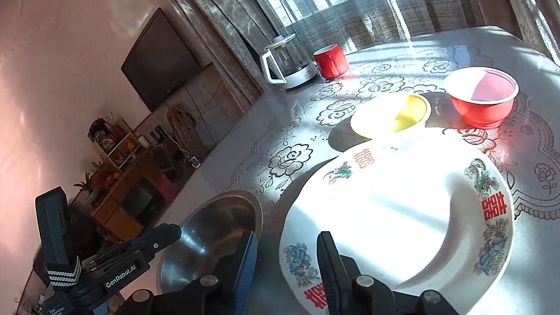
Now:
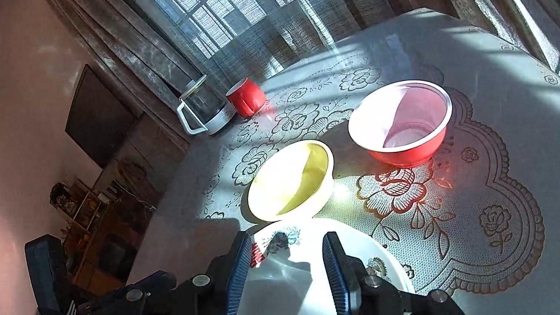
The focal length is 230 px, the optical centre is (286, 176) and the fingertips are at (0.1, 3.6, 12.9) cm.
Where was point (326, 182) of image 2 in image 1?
[418, 126]
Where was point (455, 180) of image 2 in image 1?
[517, 143]
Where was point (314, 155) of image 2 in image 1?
[409, 104]
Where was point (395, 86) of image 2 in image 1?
[477, 68]
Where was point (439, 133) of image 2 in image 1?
[510, 100]
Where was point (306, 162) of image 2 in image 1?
[400, 110]
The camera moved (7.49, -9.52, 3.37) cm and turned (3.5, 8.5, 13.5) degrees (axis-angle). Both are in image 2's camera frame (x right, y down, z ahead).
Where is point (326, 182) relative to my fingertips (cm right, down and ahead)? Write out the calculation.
In image 1: (418, 126)
Lens distortion: too large to triangulate
Depth by eye ≈ 23.3 cm
Right of the camera = (x − centre x) × depth ÷ focal length = (326 − 286) × 23.3 ÷ 230 = 4.1 cm
Down from the camera = (y − centre y) × depth ÷ focal length = (182 − 176) × 23.3 ÷ 230 = 0.6 cm
Offset = (right, down, depth) − fingertips = (4.1, 0.6, 23.3) − (0.1, 3.6, 12.9) = (4.0, -3.0, 10.4) cm
If I closed now, would that point be between the fingertips? no
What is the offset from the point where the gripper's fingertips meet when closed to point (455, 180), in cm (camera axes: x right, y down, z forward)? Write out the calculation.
In image 1: (517, 143)
Lens distortion: too large to triangulate
Depth by eye ≈ 17.7 cm
Right of the camera ≈ 16.4 cm
Down from the camera ≈ 0.4 cm
Offset = (right, down, depth) − fingertips = (16.4, 0.4, 17.7) − (0.1, 3.6, 12.9) = (16.3, -3.2, 4.8) cm
If I closed now, would that point be between the fingertips? no
